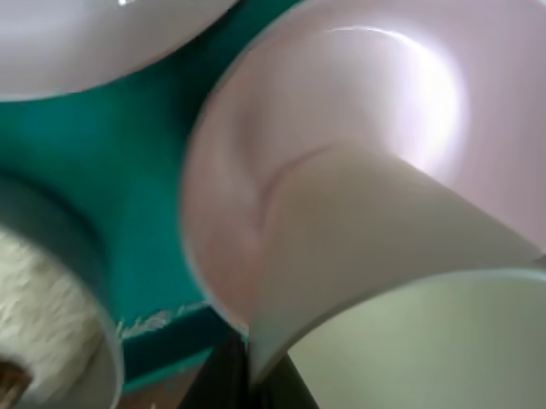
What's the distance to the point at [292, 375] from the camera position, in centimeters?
Somewhere near 7.2cm.
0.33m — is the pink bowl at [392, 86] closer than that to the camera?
yes
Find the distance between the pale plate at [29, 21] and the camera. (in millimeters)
Looks like 121mm.
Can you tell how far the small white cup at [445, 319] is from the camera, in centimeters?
Roughly 11.9cm from the viewpoint.
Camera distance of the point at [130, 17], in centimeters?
That's 12.3cm.
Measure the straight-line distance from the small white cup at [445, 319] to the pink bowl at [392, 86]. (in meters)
Best guess: 0.072m.
